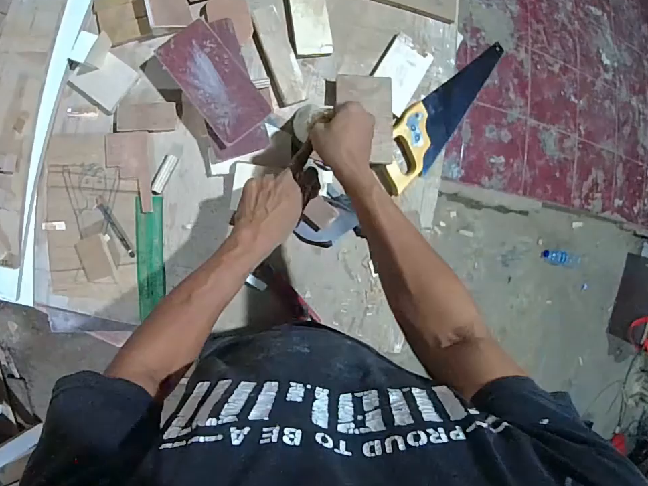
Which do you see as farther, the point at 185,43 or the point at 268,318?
the point at 268,318

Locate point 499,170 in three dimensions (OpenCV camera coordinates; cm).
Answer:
(66.9, -26.1, 144.2)

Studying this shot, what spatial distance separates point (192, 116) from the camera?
611 mm

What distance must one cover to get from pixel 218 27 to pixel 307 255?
410mm

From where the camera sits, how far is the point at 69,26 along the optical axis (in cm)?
52.2

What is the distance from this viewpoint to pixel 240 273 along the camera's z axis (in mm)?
484

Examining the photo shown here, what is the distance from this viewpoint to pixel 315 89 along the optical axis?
66.2 cm

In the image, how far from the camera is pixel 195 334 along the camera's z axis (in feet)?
1.381

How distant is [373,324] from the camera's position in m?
0.757

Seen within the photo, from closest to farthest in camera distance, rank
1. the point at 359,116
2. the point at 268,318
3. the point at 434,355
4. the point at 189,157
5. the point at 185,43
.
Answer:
the point at 434,355 → the point at 359,116 → the point at 185,43 → the point at 189,157 → the point at 268,318

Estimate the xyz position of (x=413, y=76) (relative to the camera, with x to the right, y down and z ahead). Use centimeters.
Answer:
(16.7, -29.5, 68.6)

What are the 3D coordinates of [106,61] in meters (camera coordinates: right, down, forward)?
(-0.352, -0.299, 0.562)

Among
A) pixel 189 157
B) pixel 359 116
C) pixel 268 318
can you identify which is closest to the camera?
pixel 359 116

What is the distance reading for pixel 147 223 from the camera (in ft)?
2.057

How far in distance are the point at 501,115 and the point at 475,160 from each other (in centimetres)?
22.1

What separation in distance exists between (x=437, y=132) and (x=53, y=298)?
0.755 m

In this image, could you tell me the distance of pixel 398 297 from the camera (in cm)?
44.0

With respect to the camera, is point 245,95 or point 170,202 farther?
point 170,202

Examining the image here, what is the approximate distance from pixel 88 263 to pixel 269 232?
342 millimetres

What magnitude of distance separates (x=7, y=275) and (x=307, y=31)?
667mm

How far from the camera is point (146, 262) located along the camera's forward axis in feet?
2.087

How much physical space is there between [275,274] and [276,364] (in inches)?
13.02

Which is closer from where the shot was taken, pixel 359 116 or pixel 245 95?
pixel 359 116
